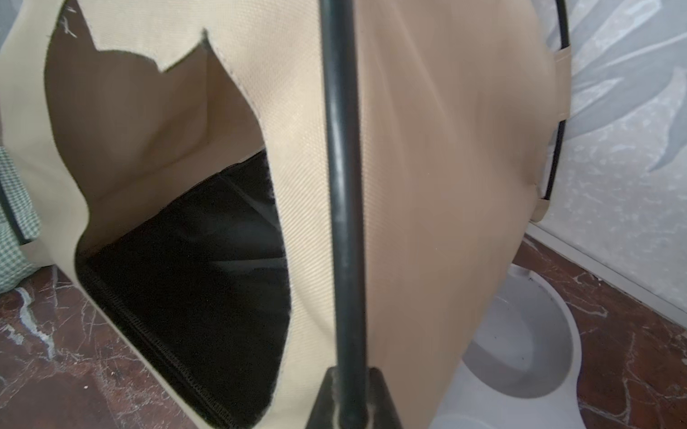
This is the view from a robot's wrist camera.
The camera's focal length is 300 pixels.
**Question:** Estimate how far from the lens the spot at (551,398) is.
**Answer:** 27.5 cm

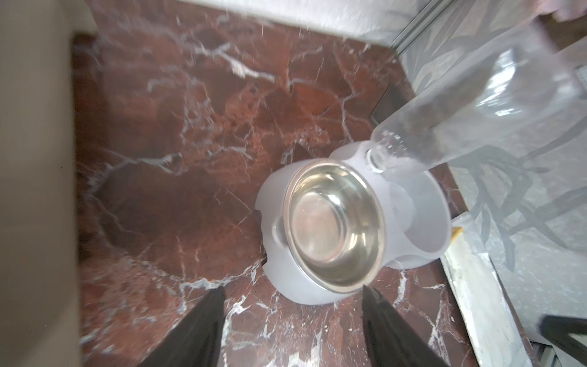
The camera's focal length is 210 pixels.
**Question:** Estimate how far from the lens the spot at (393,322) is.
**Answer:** 7.1 cm

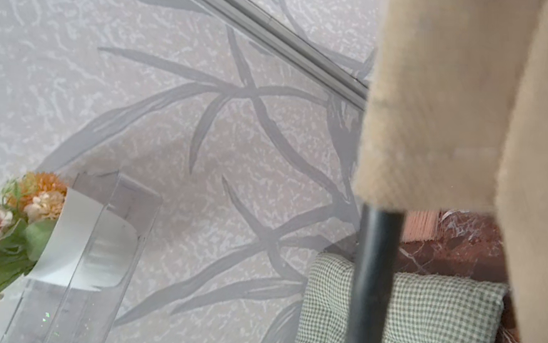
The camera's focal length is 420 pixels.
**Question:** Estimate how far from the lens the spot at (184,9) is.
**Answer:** 68.0 cm

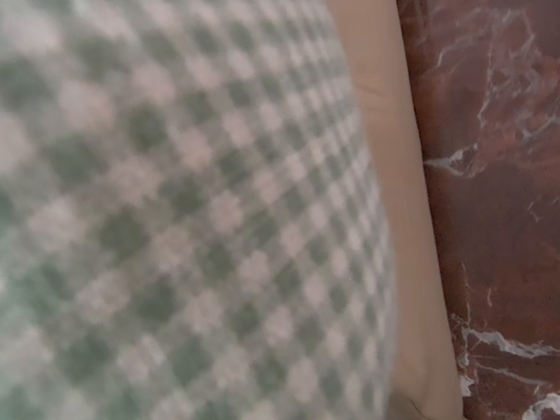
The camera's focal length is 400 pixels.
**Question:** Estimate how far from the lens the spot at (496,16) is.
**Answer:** 32.0 cm

